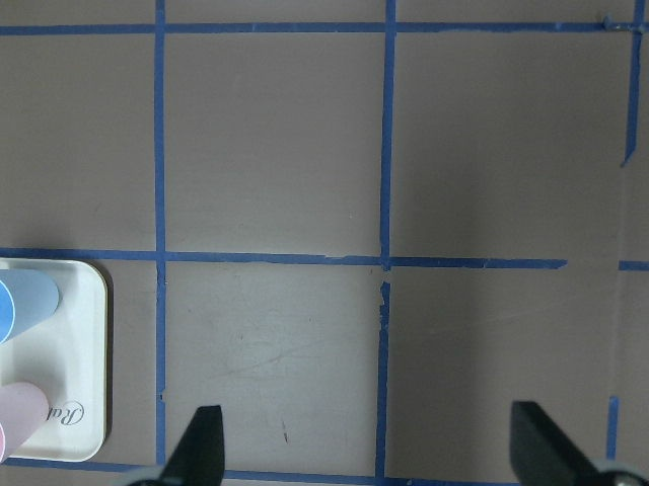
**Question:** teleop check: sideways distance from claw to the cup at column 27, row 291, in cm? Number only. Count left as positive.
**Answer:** 30.6

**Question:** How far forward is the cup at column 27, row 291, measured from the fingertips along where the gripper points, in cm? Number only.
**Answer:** 29.8

